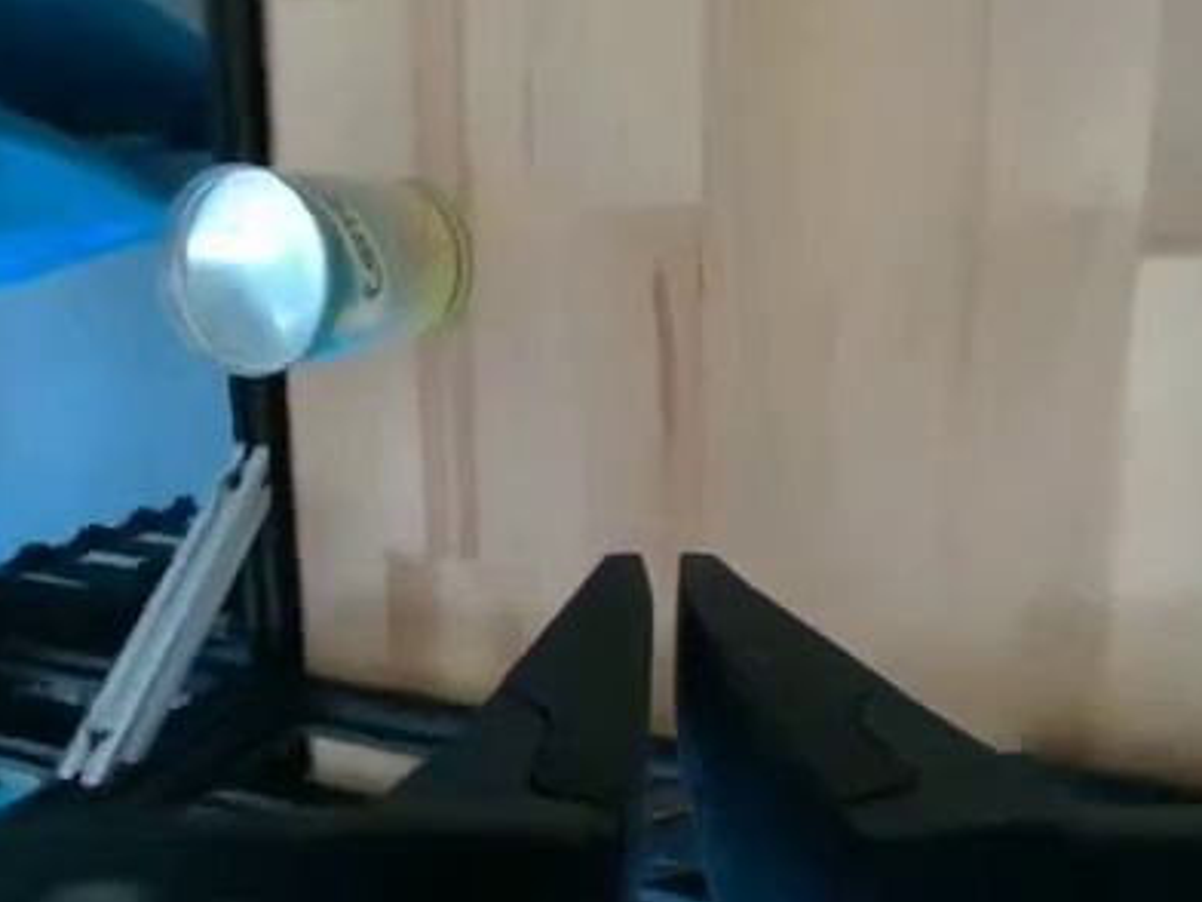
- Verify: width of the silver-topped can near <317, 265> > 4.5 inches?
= Nope.
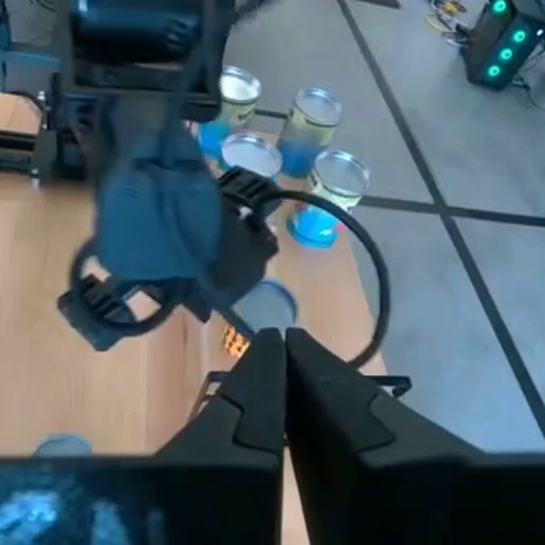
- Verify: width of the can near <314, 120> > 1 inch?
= Yep.
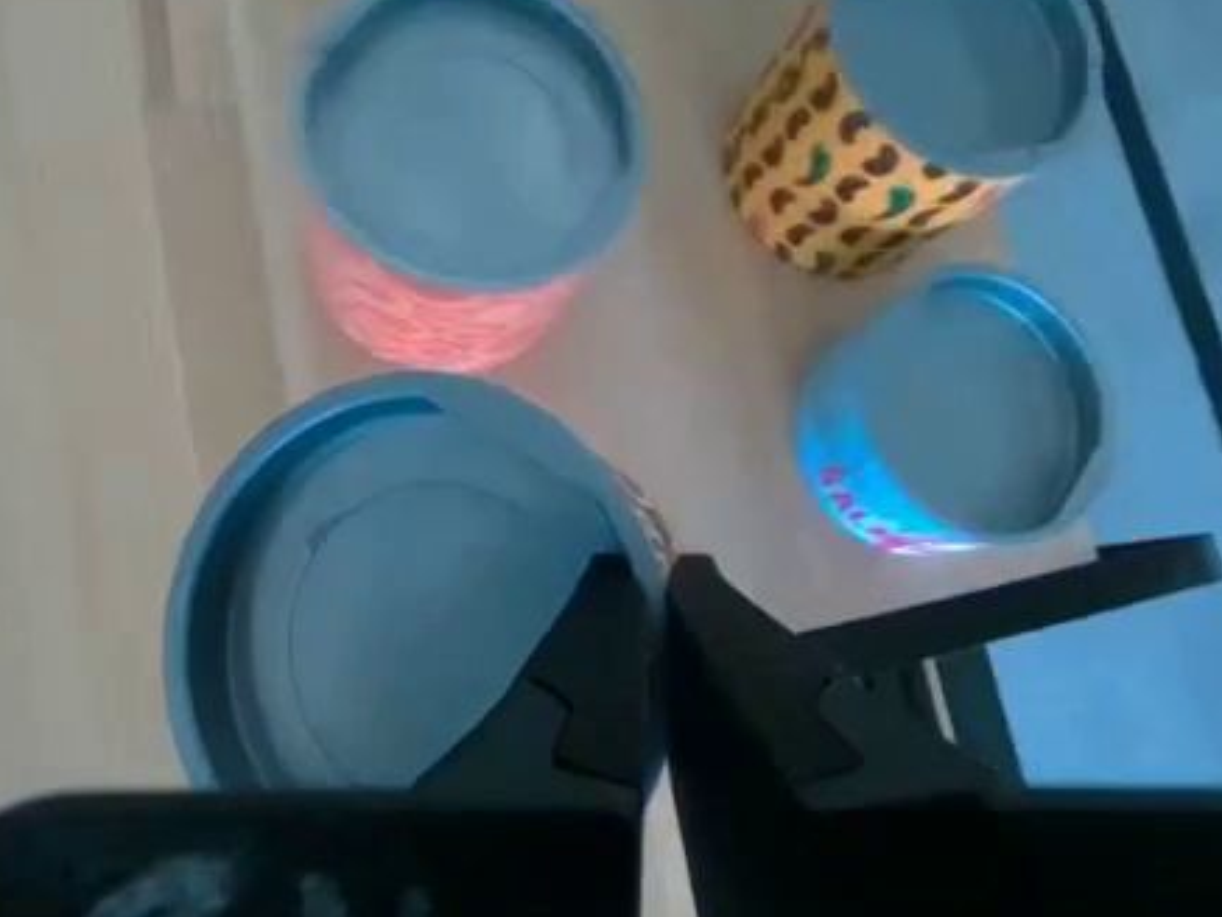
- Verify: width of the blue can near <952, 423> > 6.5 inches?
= Nope.
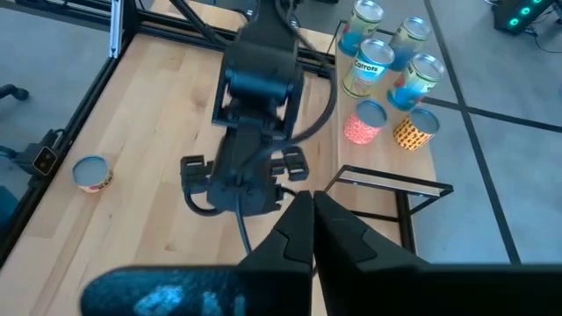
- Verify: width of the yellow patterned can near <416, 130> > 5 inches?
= Nope.
